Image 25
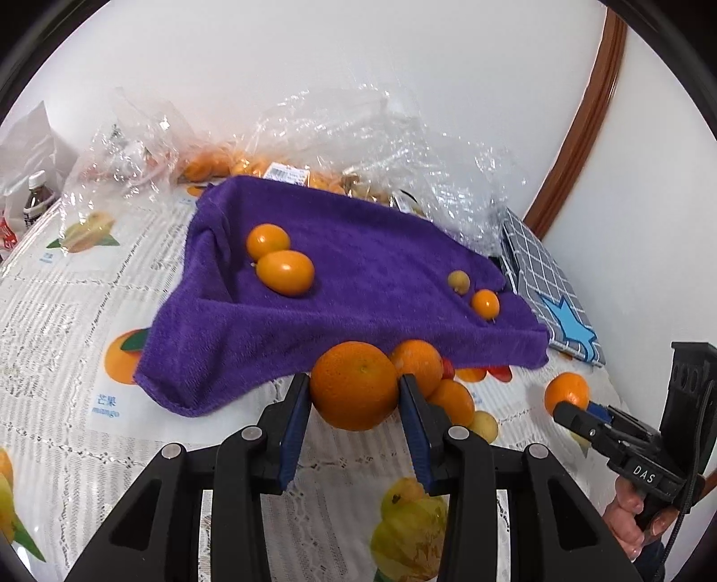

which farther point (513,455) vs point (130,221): Point (130,221)
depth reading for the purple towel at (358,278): 0.251 m
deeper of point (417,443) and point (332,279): Point (332,279)
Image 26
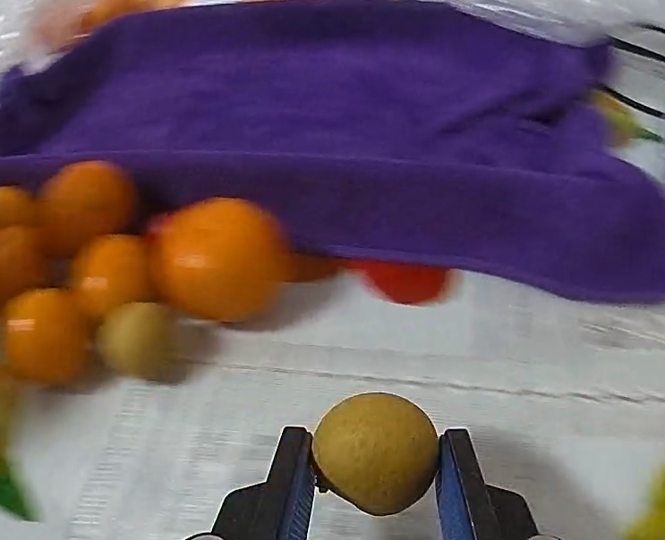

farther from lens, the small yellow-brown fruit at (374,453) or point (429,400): Point (429,400)
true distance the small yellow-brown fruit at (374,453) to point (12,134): 0.300 m
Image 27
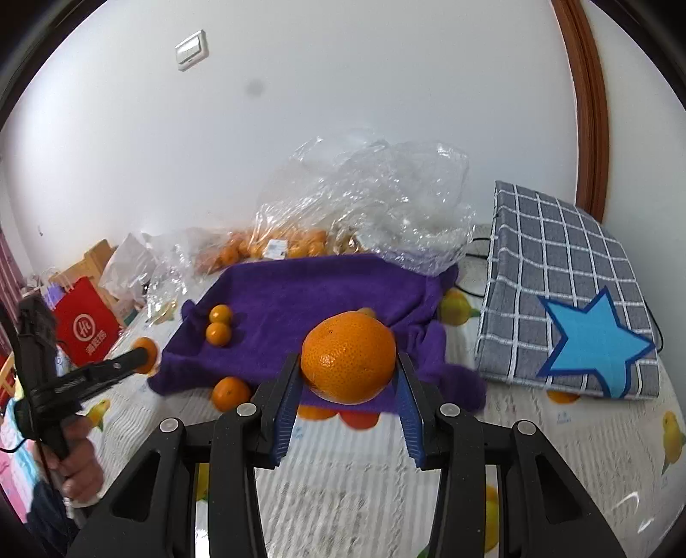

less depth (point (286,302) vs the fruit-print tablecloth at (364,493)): The fruit-print tablecloth at (364,493)
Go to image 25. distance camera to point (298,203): 0.288 m
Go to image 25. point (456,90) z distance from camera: 0.376 m
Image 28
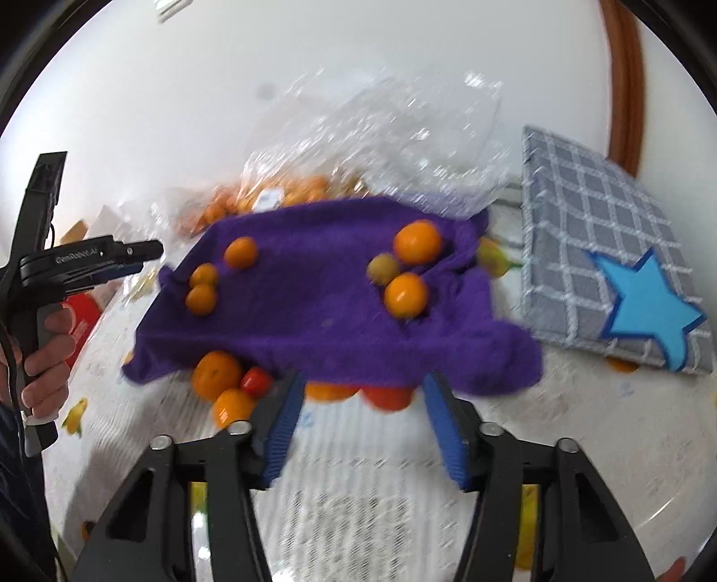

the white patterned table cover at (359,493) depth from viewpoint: 0.138 m
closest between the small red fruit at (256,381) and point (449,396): Point (449,396)
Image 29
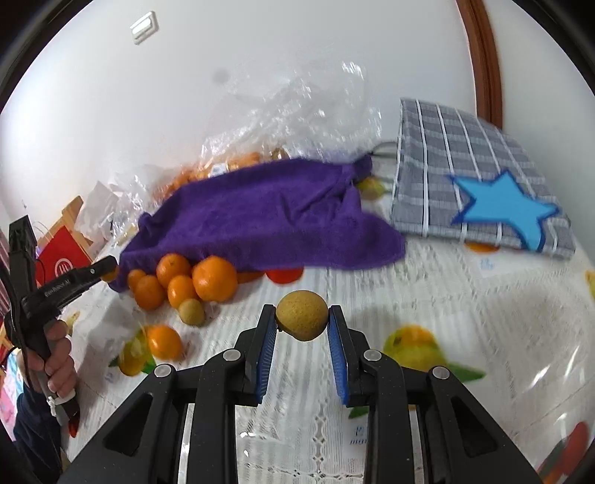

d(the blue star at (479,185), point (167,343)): 0.374 m
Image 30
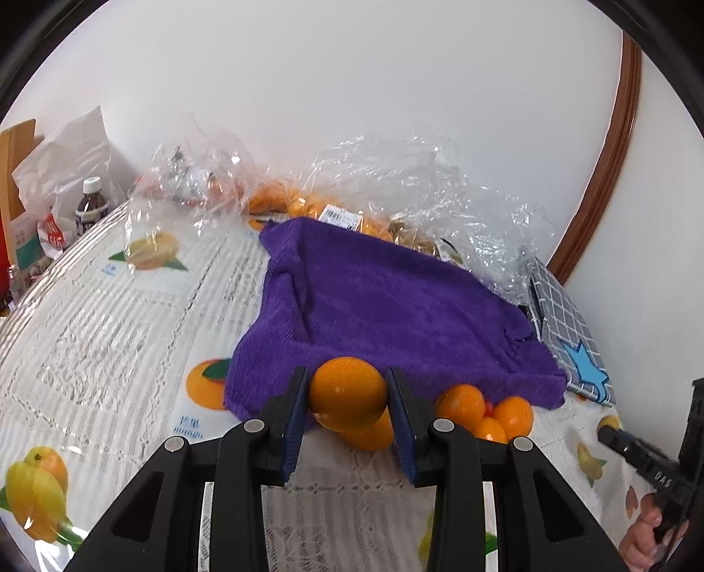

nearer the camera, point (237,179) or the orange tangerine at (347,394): The orange tangerine at (347,394)
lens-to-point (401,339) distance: 0.247 m
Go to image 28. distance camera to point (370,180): 0.331 m
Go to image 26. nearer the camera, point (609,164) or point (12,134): Point (609,164)
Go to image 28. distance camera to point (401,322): 0.210 m
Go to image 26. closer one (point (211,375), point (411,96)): Point (211,375)
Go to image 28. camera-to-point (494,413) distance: 0.157 m
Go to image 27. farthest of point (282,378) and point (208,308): Point (208,308)
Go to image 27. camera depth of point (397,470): 0.171 m
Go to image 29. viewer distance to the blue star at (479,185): 0.210 m
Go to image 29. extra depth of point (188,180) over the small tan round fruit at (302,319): 0.395 m
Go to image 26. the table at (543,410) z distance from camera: 0.154 m
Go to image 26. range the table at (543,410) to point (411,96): 0.196 m
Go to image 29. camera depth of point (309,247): 0.203 m
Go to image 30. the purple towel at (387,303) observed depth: 0.289 m
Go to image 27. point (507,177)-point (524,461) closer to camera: Point (524,461)
